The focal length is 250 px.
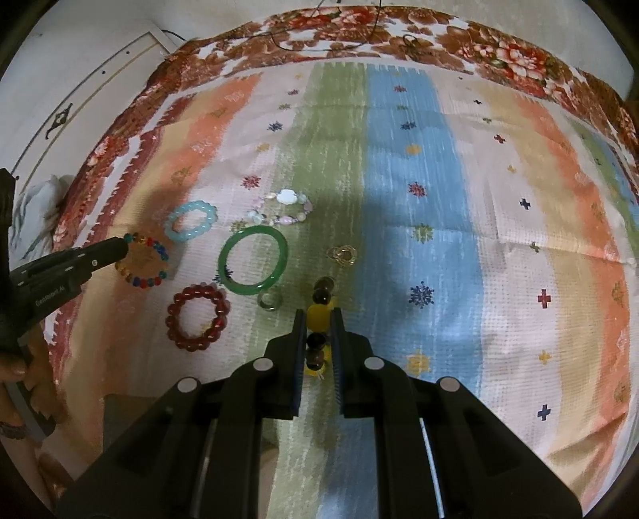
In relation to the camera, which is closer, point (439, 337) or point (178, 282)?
point (439, 337)

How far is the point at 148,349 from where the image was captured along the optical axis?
205mm

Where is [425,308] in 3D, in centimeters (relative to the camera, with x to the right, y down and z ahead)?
(9.1, 4.2, 19.2)

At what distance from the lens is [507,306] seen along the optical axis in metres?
0.176

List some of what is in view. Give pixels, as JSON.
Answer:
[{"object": "yellow-and-black bead bracelet", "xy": [318, 315]}, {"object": "gold ring", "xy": [342, 254]}, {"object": "dark red bead bracelet", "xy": [198, 317]}, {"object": "small silver ring", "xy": [270, 300]}]

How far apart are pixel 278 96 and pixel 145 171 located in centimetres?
28.0

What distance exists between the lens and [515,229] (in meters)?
0.202

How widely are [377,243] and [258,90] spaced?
0.392 meters

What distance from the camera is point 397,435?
1.81 inches

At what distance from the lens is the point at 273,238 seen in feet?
0.795

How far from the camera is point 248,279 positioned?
22.7cm

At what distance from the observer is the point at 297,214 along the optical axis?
0.249m

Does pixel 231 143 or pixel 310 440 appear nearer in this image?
pixel 310 440

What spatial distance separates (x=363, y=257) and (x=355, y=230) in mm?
29

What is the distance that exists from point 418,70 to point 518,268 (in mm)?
430

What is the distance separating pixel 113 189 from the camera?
35.2 cm

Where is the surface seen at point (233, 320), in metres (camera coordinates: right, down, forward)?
(-0.079, 0.057, 0.212)

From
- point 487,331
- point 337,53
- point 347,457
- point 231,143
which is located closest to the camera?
point 347,457
